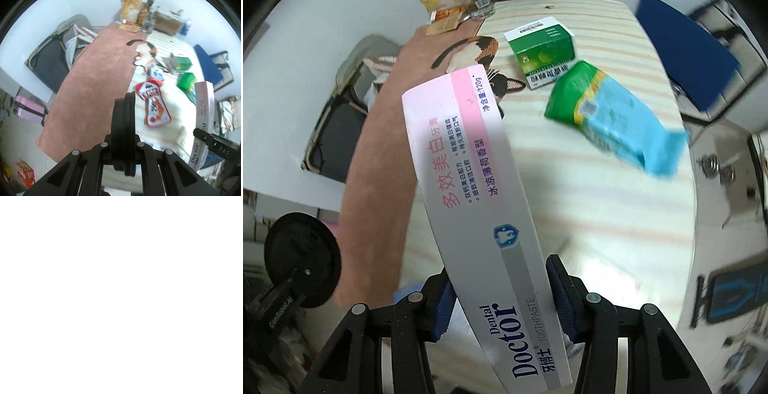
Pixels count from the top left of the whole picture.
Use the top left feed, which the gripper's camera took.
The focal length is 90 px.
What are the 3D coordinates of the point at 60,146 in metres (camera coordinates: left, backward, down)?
(0.236, -0.266, 0.171)

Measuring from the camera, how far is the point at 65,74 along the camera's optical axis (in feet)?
3.011

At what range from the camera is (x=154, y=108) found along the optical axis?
0.327 m

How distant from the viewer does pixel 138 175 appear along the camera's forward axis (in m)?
0.246

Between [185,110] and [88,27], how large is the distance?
1.218 meters

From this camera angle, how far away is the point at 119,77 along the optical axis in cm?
37.1

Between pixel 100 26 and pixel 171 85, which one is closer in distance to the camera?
pixel 171 85

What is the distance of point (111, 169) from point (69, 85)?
37.2cm

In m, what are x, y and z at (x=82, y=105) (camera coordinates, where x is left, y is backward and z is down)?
(0.148, -0.324, 0.011)

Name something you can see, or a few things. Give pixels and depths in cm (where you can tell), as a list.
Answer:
- red box [25,173]
- striped tablecloth [165,97]: 34.7 cm
- pink suitcase [28,108]
- pink cloth [93,84]: 35.4 cm
- cardboard box [167,24]
- dark folded chair [49,63]: 64.3 cm

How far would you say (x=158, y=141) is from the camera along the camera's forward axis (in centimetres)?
28.7

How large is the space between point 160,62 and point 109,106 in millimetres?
342

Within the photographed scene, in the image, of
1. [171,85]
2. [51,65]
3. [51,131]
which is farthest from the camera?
[51,65]

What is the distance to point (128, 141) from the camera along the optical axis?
6.7 cm

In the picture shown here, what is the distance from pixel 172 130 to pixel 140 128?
0.128m

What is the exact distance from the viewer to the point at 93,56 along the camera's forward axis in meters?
0.410

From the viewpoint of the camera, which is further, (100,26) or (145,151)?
(100,26)

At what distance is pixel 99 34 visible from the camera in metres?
0.491
